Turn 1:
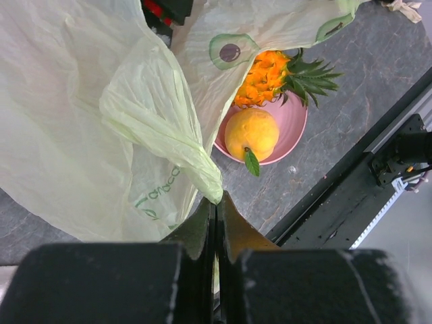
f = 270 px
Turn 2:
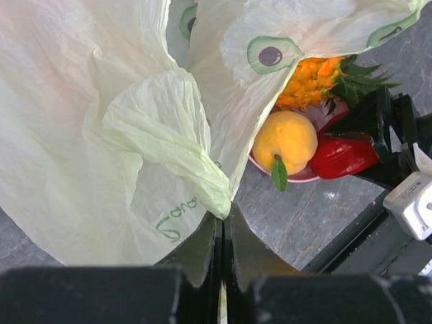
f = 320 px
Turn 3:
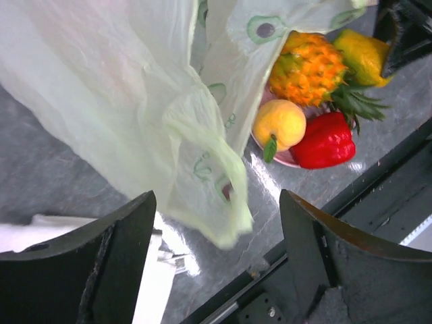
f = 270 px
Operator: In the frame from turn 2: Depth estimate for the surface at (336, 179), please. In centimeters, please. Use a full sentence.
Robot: The depth of the surface at (336, 179) is 47.3 centimetres.
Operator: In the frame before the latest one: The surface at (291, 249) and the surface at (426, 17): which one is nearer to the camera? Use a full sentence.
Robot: Between the surface at (426, 17) and the surface at (291, 249), the nearer to the camera turns out to be the surface at (291, 249).
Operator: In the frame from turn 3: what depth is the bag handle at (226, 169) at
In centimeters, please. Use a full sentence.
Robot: The bag handle at (226, 169) lies at roughly 18.0 centimetres from the camera.
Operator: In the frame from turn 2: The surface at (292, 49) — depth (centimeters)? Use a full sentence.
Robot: The camera sees the surface at (292, 49) at a depth of 30.5 centimetres.
